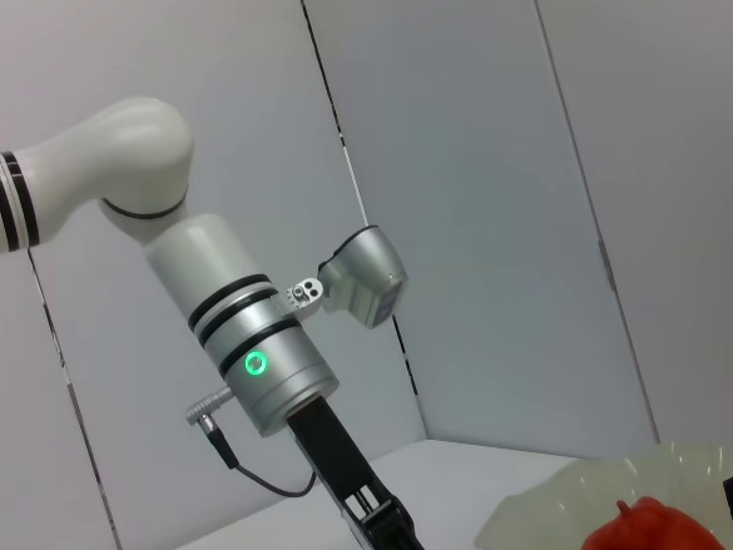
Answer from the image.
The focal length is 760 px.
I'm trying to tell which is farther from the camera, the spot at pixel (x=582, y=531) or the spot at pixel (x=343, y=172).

The spot at pixel (x=343, y=172)

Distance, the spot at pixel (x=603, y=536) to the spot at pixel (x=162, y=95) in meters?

0.729 meters

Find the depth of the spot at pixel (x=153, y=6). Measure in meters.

0.946 meters

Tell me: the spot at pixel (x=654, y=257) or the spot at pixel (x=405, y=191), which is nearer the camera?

The spot at pixel (x=654, y=257)

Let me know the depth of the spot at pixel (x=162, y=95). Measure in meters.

0.938 meters

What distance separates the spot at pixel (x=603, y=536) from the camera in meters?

0.446 meters

